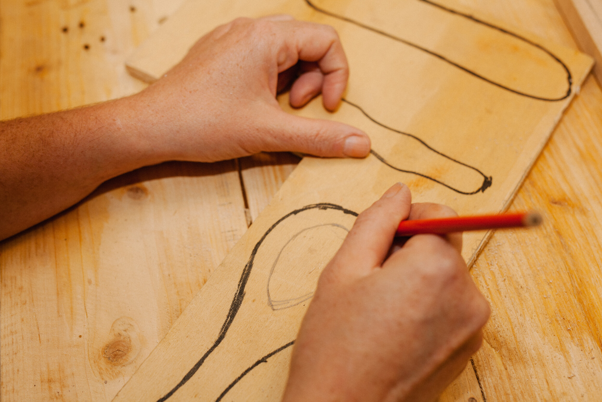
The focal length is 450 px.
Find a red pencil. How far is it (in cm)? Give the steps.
Position in the image: (467, 223)
Edges: (398, 229), (541, 218)
Size in the image = sqrt((541 - 398)**2 + (229 - 218)**2) = 143 px
Physical size ~ 9.0 cm
Distance = focal length * physical size / size in the image = 450 * 9.0 / 143 = 28.3 cm
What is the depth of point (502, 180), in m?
0.414
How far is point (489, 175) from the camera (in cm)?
41.7
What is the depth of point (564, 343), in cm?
37.5
